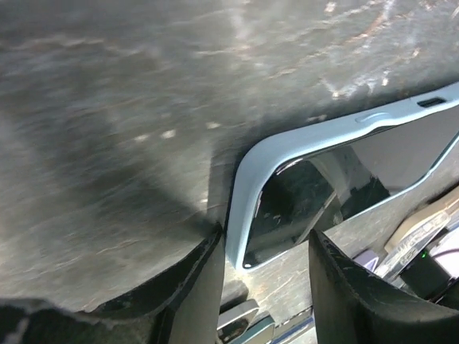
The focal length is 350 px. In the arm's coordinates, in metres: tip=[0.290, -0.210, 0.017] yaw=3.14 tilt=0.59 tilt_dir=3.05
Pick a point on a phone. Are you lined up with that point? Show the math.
Phone: pixel (322, 171)
Going straight down, the gripper lands at: (265, 235)
Error right in the picture ≈ 0.025 m
Error up in the picture ≈ 0.029 m
Picture right, in the arm's axes = (cos(yaw), sin(yaw)) = (cos(3.14), sin(3.14)) = (-1.000, 0.002)
Picture up, in the arm's axes = (-sin(yaw), cos(yaw)) = (-0.002, -1.000)
Move = error right * picture right + error up * picture up = 0.025 * (-1.000, 0.002) + 0.029 * (-0.002, -1.000) = (-0.025, -0.029) m
Goal = tip + move = (0.290, -0.210) + (-0.025, -0.029) = (0.265, -0.239) m
Length of the move = sqrt((-0.025)^2 + (-0.029)^2) = 0.038 m
Lined up (within 0.02 m)? 0.038 >= 0.02, so no
